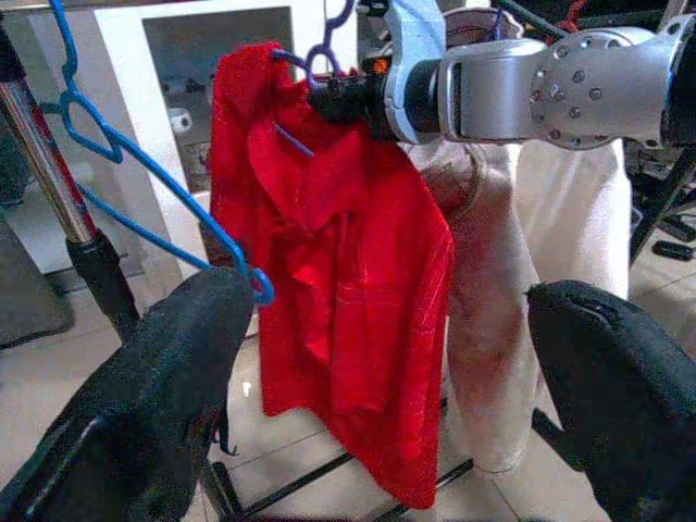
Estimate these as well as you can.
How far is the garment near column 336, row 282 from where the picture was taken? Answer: 18.3 inches
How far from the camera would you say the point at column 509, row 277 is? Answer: 17.7 inches
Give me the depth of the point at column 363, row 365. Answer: 18.5 inches
